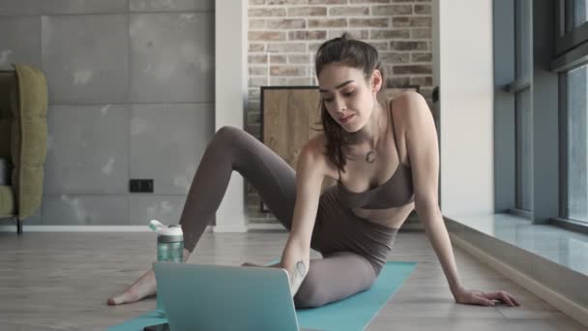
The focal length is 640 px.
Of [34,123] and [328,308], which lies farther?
[34,123]

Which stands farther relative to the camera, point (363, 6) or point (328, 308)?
point (363, 6)

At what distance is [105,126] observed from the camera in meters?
5.21

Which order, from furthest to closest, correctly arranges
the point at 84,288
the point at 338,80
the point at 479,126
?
the point at 479,126, the point at 84,288, the point at 338,80

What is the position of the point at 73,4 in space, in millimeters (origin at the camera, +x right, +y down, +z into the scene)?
(-1800, -1312, 5234)

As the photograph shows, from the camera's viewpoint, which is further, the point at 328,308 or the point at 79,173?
the point at 79,173

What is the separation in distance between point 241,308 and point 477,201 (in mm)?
3347

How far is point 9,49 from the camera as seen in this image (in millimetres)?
5270

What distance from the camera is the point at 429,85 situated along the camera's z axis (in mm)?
5062

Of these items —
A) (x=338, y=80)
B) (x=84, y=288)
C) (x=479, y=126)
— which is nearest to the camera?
(x=338, y=80)

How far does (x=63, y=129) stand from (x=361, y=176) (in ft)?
12.7

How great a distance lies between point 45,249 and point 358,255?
2362 millimetres

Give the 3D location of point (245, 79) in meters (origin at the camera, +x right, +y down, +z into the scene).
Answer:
(-0.39, -0.68, 5.13)

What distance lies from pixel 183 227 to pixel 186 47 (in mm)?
3305

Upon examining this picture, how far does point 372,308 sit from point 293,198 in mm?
471

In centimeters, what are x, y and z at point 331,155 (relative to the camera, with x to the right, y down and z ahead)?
(11, -3, 192)

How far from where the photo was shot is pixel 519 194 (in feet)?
14.1

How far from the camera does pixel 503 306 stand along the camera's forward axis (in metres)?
2.03

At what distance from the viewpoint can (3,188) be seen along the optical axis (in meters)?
4.55

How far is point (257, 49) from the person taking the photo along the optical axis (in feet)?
17.1

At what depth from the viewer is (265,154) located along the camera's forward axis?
2244mm

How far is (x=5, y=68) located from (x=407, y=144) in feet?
14.4

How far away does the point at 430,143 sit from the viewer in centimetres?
195
